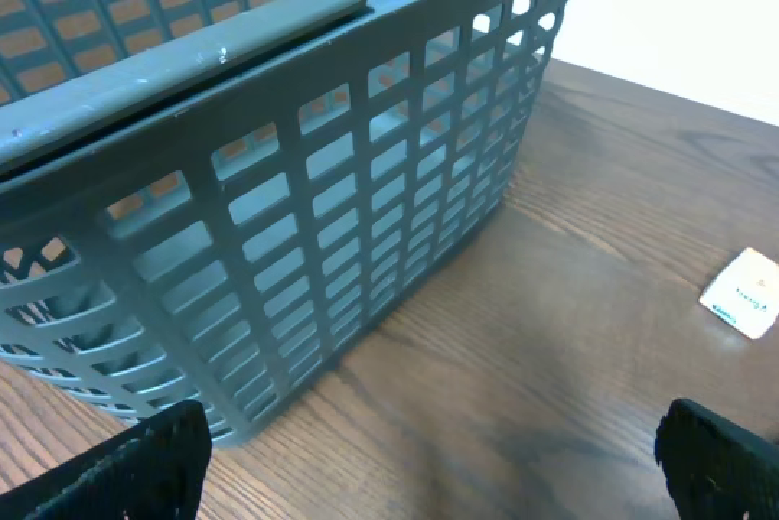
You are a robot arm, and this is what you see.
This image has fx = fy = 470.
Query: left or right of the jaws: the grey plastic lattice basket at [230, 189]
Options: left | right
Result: left
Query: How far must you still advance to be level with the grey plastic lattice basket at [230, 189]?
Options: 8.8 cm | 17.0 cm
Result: 8.8 cm
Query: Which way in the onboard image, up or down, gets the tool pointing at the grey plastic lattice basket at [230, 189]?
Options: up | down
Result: up
